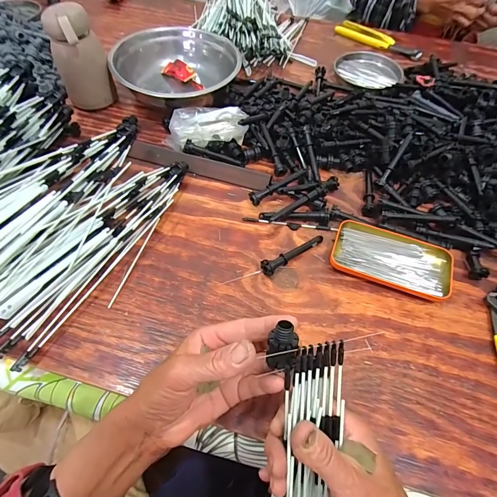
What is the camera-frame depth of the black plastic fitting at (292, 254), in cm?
42.7
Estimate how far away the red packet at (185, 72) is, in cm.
64.2
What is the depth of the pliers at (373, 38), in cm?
77.2
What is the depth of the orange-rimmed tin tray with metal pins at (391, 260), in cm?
42.5
